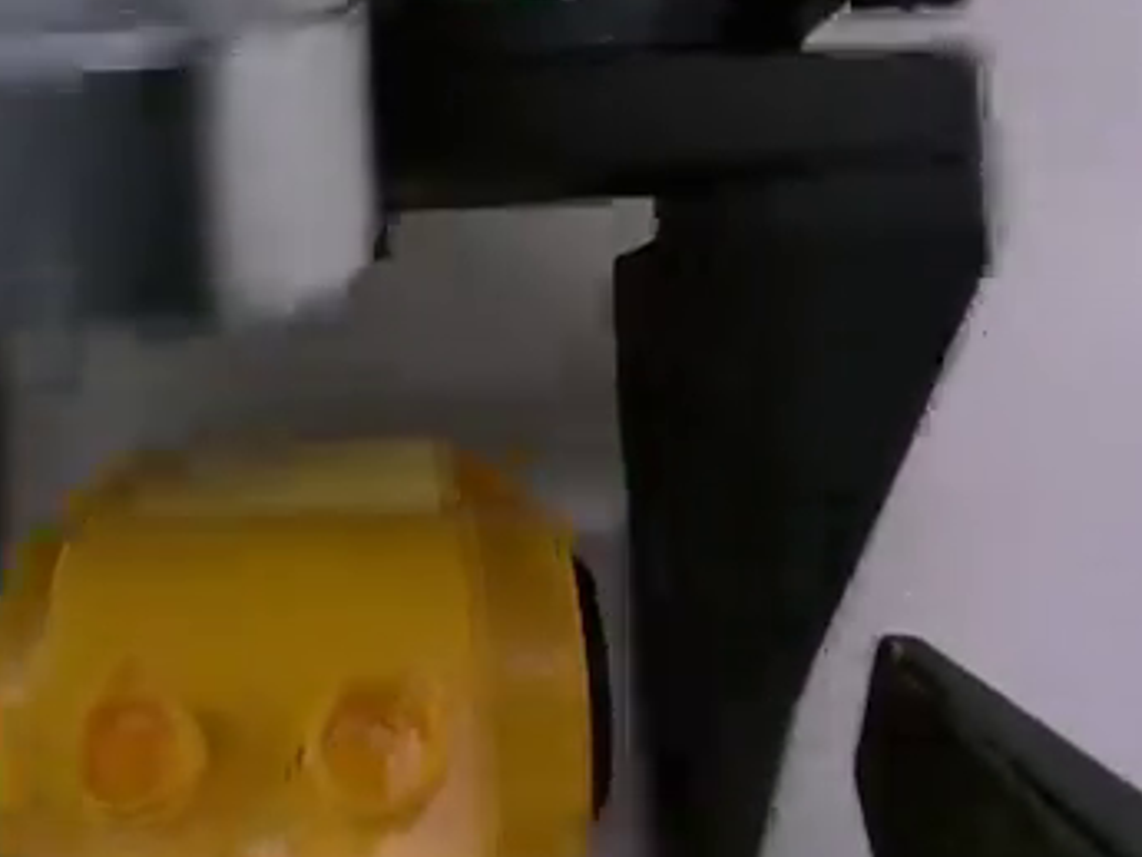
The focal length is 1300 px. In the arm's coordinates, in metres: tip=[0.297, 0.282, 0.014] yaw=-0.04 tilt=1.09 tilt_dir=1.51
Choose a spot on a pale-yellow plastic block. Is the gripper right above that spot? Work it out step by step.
Pale-yellow plastic block: at (286, 706)
Where the gripper would land: (413, 716)
Error right in the picture ≈ -0.009 m
Error up in the picture ≈ 0.000 m
Picture right, in the arm's axes = (cos(yaw), sin(yaw)) = (cos(-0.04), sin(-0.04)) = (0.999, -0.040)
Picture up, in the arm's axes = (-sin(yaw), cos(yaw)) = (0.040, 0.999)
Move = error right × picture right + error up × picture up = -0.009 × (0.999, -0.040) + 0.000 × (0.040, 0.999) = (-0.009, 0.000) m
New position = tip + move = (0.297, 0.282) + (-0.009, 0.000) = (0.288, 0.282) m
Length of the move = √((-0.009)² + 0.000²) = 0.009 m
Lined up (within 0.02 m)? 0.009 < 0.02, so yes
